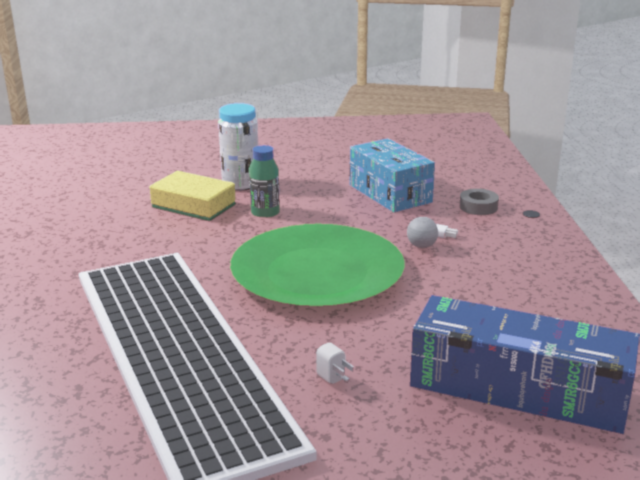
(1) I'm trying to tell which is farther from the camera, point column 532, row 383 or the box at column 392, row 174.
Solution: box at column 392, row 174
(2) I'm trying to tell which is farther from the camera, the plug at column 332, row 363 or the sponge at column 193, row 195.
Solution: sponge
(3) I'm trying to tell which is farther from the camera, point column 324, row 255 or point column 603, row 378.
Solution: point column 324, row 255
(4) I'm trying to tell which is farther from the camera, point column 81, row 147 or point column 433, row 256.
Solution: point column 81, row 147
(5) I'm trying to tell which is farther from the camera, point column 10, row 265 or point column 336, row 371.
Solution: point column 10, row 265
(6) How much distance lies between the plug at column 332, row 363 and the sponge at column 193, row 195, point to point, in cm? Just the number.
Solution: 45.8
